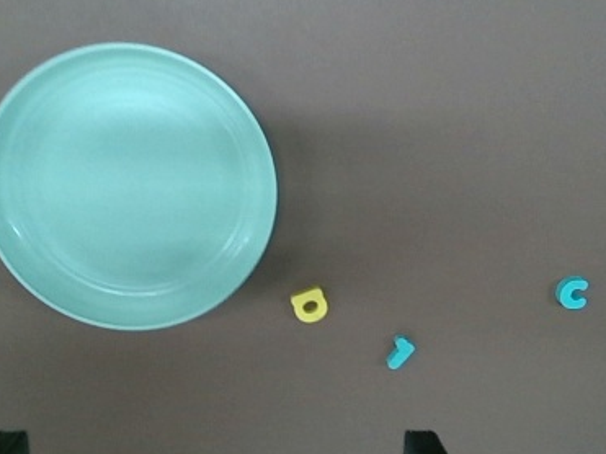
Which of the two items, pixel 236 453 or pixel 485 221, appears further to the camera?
pixel 236 453

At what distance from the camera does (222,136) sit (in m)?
0.429

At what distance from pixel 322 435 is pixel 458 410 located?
11.1 centimetres

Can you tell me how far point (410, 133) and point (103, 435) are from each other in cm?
33.2

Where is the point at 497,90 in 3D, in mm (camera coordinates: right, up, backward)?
(135, 96, -449)

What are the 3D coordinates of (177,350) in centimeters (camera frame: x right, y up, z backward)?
(-9.7, -9.4, -48.2)

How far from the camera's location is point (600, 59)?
0.451 metres

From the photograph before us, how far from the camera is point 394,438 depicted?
0.527 metres

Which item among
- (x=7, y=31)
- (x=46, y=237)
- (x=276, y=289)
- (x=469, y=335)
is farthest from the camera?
(x=469, y=335)

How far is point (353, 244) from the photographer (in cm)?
47.2

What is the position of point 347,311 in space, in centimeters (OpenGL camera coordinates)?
(3.3, -6.4, -48.8)

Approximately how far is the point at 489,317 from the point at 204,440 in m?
0.244

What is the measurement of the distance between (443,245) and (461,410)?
0.144 m

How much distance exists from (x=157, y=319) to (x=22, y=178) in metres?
0.135

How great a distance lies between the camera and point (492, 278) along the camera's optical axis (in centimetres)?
49.3

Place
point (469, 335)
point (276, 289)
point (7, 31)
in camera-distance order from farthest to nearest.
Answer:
1. point (469, 335)
2. point (276, 289)
3. point (7, 31)

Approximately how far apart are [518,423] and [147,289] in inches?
12.66

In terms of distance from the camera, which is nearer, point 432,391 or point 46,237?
point 46,237

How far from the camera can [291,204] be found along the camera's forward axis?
458mm

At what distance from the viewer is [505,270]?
1.617 ft

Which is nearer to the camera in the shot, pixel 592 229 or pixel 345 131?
pixel 345 131

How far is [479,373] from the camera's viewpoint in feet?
1.699

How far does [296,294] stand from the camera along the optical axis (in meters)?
0.475
